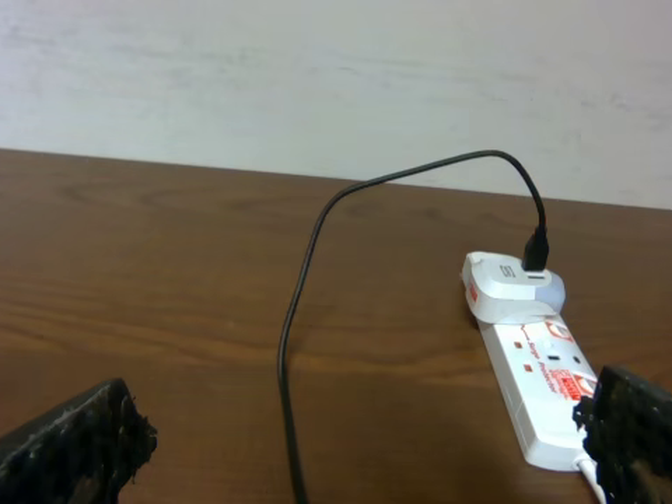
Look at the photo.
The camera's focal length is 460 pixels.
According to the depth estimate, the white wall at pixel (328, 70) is 54.6 cm from the camera.
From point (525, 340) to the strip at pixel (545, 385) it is 4.0 cm.
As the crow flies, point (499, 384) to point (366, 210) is 27.9 cm.
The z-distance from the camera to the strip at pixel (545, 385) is 28.8 cm.
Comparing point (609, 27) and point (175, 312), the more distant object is point (609, 27).
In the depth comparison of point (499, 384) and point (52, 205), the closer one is point (499, 384).
